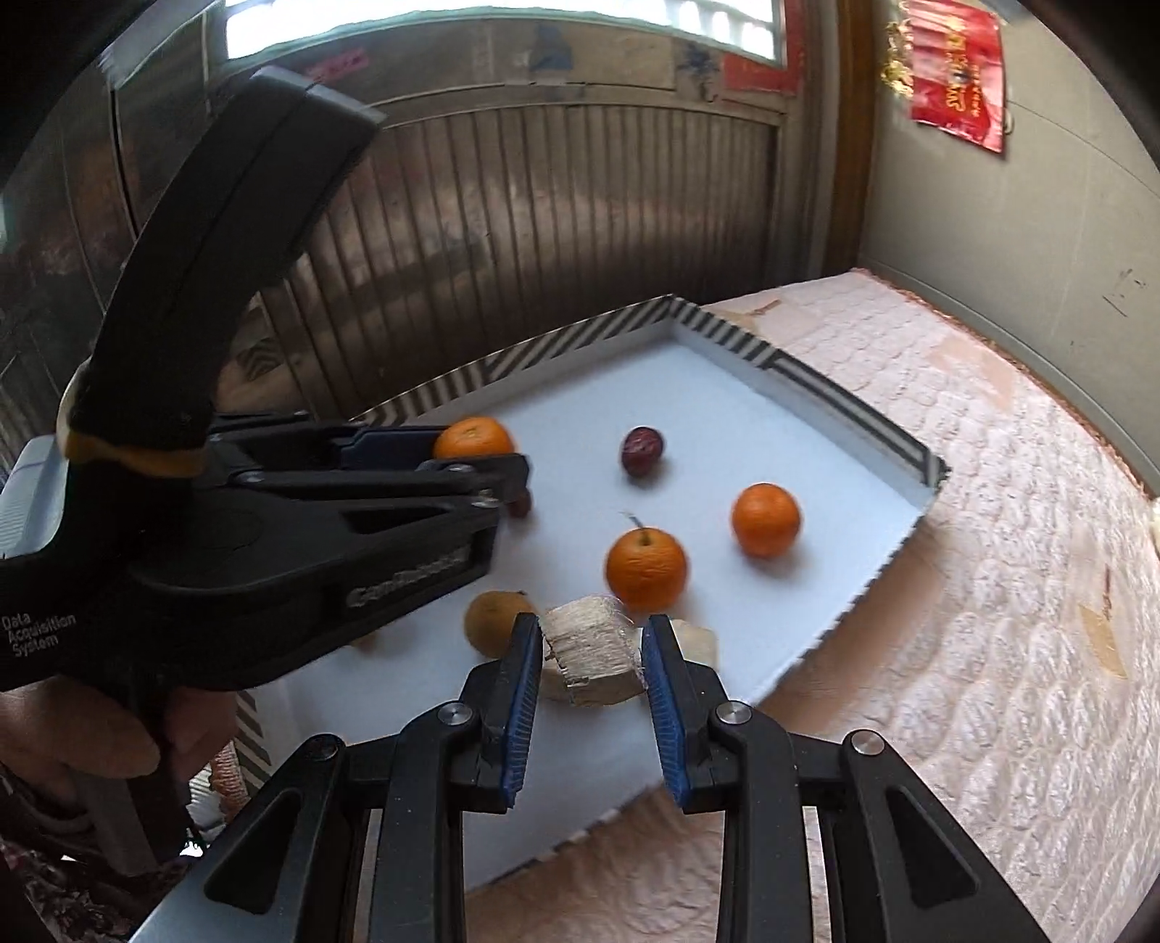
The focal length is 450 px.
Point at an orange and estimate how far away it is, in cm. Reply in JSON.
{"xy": [767, 519], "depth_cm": 17.1}
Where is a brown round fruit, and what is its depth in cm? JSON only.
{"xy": [489, 620], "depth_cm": 15.5}
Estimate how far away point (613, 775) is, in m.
0.14
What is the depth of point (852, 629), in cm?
16.1
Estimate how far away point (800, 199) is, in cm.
48.9
